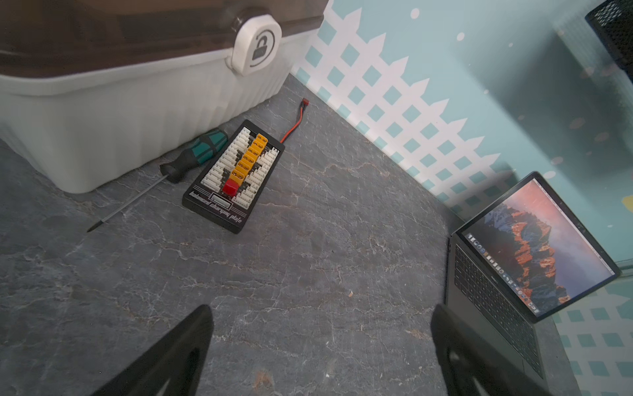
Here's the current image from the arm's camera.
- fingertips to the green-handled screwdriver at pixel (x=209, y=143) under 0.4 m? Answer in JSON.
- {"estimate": true}
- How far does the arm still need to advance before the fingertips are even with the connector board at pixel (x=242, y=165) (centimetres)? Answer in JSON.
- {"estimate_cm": 19}
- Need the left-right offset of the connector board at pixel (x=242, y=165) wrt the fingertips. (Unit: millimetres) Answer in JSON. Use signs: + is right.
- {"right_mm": -93}
